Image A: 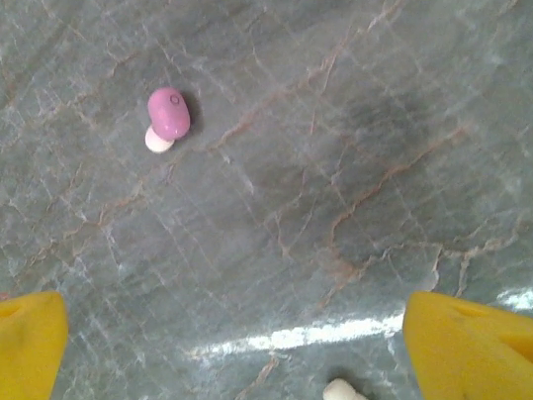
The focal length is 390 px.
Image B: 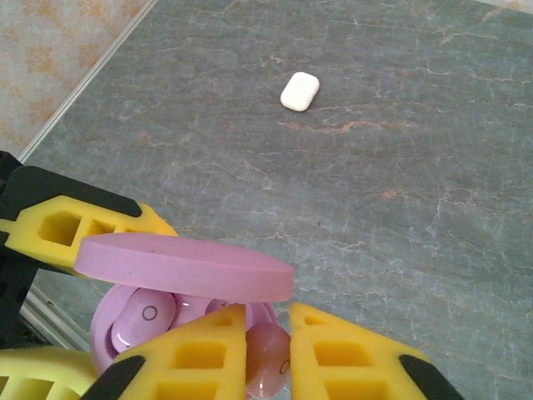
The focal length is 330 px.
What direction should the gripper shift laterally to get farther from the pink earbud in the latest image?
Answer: right
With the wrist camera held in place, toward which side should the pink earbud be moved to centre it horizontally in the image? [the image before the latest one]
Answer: right
